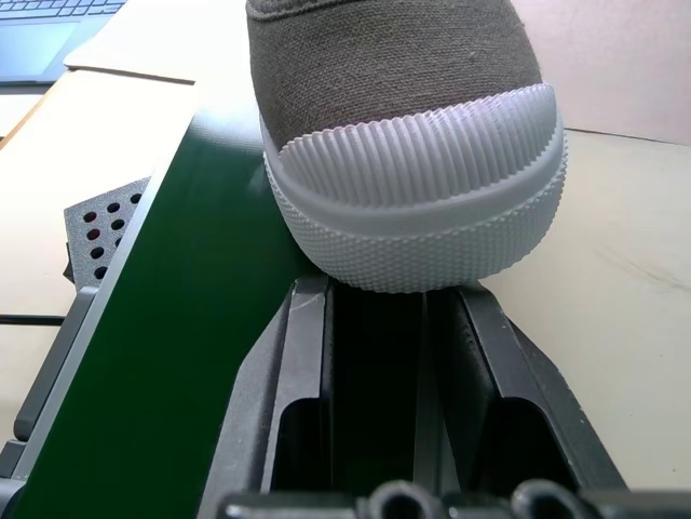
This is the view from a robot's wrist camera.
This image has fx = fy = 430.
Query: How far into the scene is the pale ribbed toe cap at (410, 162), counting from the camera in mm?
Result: Around 62 mm.
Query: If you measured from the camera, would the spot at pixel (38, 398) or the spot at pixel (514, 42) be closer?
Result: The spot at pixel (514, 42) is nearer.
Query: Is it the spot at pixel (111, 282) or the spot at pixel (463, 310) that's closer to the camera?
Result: The spot at pixel (463, 310).
